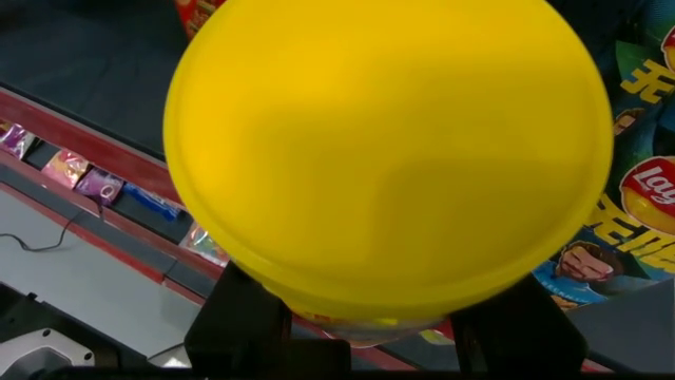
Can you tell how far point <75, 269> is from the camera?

47.3 inches

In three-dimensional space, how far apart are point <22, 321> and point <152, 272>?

30.4 inches

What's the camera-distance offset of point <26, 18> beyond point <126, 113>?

4.2 inches

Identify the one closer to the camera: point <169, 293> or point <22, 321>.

Point <22, 321>

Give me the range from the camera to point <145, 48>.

17.8 inches

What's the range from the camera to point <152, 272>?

44.6 inches

